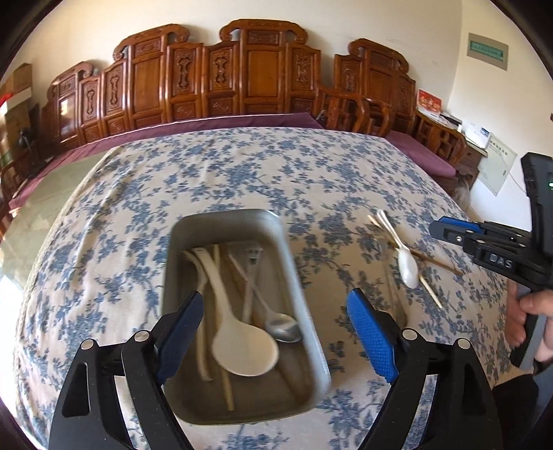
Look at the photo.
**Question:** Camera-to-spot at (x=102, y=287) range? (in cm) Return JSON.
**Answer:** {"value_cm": 20}

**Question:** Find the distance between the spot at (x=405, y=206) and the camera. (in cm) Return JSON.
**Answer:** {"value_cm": 38}

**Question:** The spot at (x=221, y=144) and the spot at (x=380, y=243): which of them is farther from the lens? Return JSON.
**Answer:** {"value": "spot at (x=221, y=144)"}

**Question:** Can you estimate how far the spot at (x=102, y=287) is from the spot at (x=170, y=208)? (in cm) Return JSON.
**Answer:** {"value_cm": 17}

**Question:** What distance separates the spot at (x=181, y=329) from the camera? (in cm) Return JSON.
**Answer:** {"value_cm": 8}

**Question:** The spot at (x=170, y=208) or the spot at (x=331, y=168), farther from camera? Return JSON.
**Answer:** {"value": "spot at (x=331, y=168)"}

